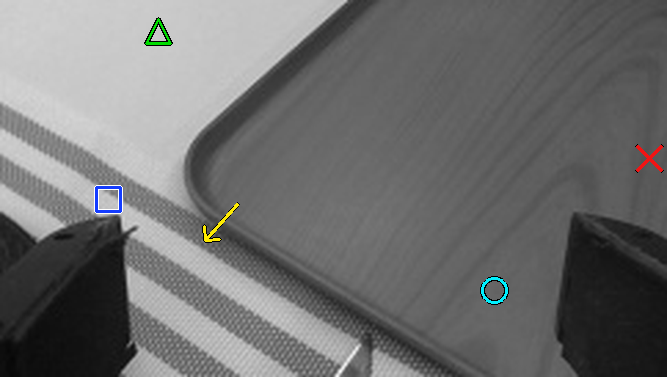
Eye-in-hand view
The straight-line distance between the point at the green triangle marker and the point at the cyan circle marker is 229 millimeters.
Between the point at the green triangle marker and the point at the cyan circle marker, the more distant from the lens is the point at the green triangle marker.
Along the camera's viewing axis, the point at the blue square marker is 258 millimeters out.
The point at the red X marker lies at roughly 275 millimeters from the camera.
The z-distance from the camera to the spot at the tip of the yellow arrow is 243 millimeters.
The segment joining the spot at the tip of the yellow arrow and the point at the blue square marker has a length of 51 millimeters.
